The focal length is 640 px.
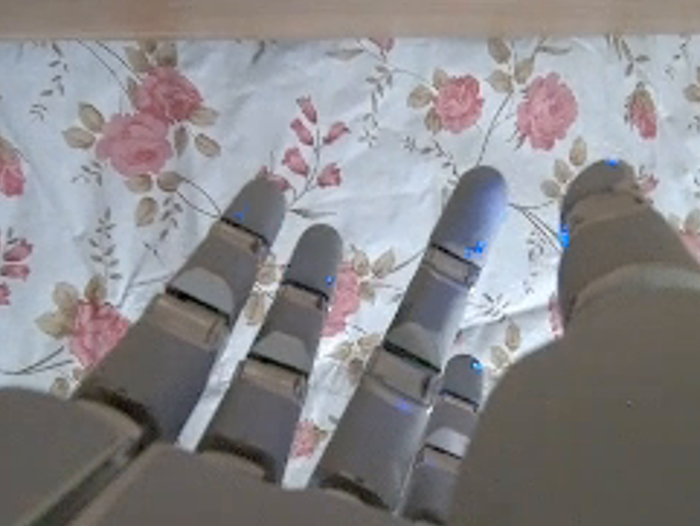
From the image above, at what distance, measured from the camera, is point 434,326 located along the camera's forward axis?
0.487 feet

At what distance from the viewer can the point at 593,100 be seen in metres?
0.637

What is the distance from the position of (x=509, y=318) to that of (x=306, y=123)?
259mm

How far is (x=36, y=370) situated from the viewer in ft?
1.892

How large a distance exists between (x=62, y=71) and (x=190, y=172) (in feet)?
0.405

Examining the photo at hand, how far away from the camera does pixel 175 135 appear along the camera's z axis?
591 millimetres

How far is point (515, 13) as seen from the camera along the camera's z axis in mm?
565

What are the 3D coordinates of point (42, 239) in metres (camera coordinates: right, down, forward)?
(-0.260, -0.014, 0.578)

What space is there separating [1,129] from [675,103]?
620 mm

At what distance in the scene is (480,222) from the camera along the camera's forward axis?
0.534 ft

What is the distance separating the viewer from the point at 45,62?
57.1cm

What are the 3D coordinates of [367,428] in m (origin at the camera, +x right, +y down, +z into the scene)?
(0.004, 0.031, 0.125)

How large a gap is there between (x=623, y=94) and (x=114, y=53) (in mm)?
471

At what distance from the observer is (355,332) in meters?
0.612

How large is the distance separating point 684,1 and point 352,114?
0.302 m

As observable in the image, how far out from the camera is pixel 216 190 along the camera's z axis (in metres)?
0.593

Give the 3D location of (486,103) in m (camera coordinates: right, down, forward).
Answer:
(0.133, -0.137, 0.625)

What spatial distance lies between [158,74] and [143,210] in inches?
4.27
